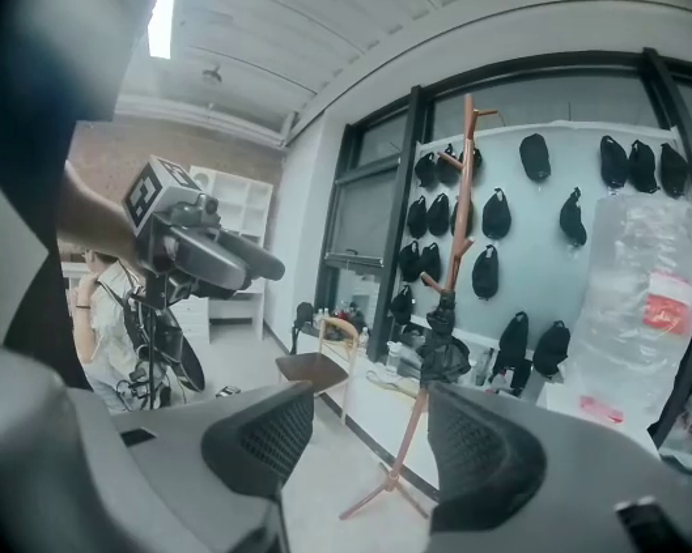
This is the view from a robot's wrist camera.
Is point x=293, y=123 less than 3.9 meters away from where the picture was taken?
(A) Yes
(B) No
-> A
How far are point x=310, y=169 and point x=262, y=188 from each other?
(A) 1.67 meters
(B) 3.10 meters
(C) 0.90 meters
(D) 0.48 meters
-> C
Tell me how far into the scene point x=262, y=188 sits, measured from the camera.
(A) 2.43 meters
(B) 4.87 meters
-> A
